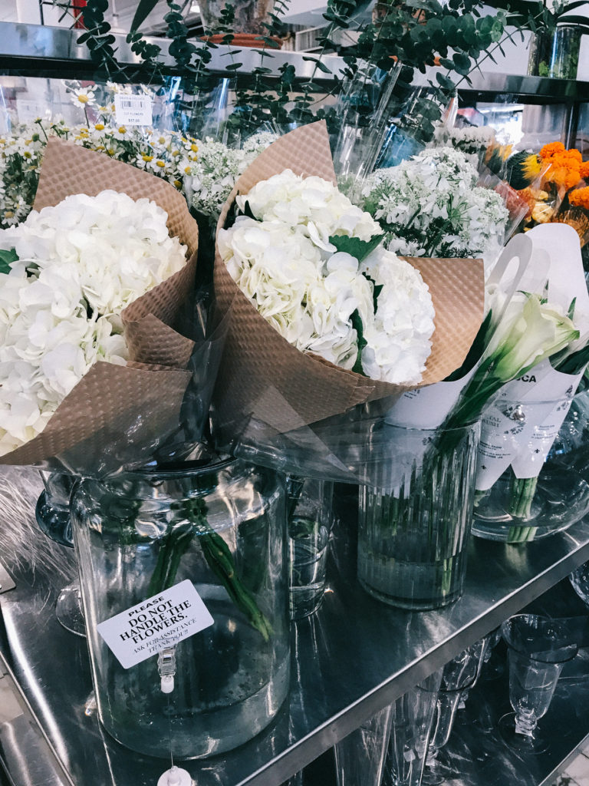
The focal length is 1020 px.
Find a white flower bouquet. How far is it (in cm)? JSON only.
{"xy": [324, 299], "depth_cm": 108.7}
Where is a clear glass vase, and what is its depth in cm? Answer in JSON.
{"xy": [225, 578], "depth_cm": 124.2}
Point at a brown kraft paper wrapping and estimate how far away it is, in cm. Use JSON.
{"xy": [307, 371], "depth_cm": 107.1}
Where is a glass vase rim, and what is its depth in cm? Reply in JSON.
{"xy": [170, 470], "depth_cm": 114.6}
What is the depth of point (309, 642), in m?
1.426
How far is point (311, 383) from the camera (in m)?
1.090
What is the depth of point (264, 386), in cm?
112.0
